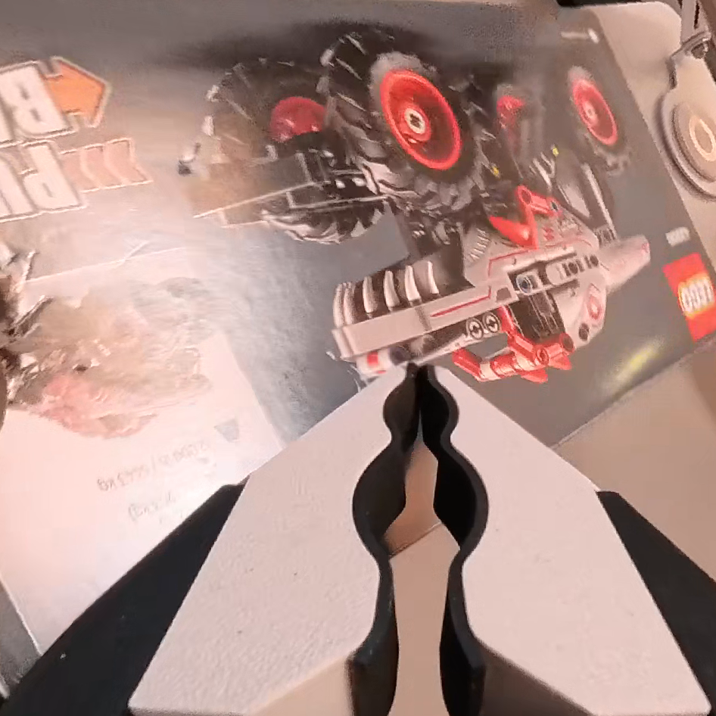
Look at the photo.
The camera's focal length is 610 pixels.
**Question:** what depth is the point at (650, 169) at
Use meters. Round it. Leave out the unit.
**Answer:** 0.23

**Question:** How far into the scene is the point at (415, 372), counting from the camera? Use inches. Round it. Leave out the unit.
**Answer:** 5

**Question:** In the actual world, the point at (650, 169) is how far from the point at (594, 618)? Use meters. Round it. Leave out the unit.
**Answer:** 0.21

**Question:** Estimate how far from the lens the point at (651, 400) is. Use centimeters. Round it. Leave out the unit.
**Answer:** 34

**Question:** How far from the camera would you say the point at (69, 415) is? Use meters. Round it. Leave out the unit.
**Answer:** 0.12

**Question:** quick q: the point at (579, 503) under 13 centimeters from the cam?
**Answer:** Yes.

